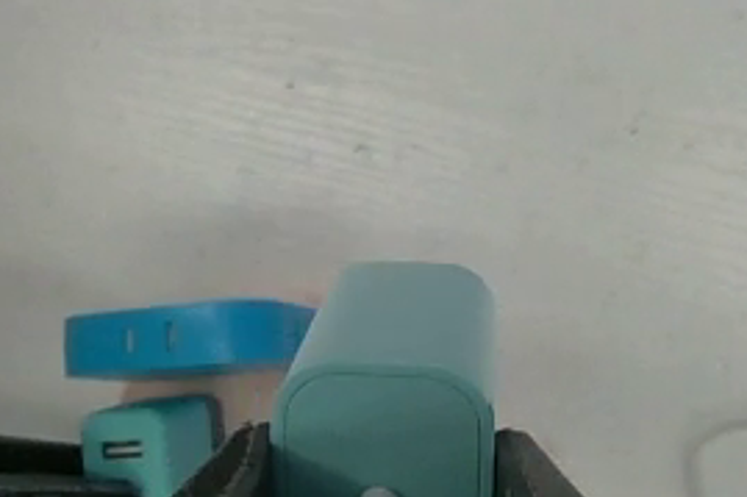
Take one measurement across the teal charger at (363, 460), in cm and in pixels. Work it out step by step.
True size ≈ 2.7 cm
Edge pixels: (276, 460), (492, 460)
Apparent size = 492 - 276 = 216 px
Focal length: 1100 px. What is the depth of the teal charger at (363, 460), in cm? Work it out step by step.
Distance from the camera = focal length · true size / apparent size = 1100 · 2.7 / 216 = 13.8 cm
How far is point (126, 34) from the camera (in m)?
0.38
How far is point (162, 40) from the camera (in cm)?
37.2
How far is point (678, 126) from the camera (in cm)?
32.4
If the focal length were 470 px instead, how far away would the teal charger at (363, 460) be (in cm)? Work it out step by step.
Distance from the camera = focal length · true size / apparent size = 470 · 2.7 / 216 = 5.9 cm
